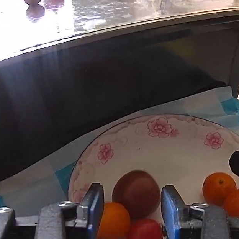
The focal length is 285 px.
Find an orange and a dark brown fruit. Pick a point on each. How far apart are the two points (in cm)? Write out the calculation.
Orange: at (112, 220), depth ~ 20.4 cm
Dark brown fruit: at (136, 192), depth ~ 22.1 cm
Gap in the image plane ~ 2.5 cm
Depth gap = 22.1 - 20.4 = 1.7 cm
Distance = sqrt(gap in the image plane**2 + depth gap**2) = sqrt(2.5**2 + 1.7**2) = 3.0 cm
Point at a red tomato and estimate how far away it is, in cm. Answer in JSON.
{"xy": [144, 235], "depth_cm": 20.6}
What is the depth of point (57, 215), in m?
0.096
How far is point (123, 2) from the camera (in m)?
0.280
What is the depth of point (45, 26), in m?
0.222
